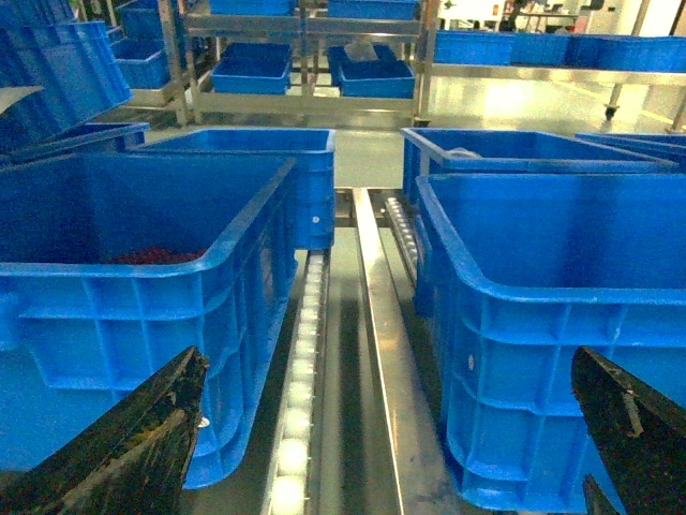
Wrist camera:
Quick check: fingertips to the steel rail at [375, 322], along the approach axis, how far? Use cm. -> Approx. 32.7 centimetres.
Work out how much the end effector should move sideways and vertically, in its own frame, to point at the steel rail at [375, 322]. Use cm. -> Right 1.8 centimetres; down 24.1 centimetres.
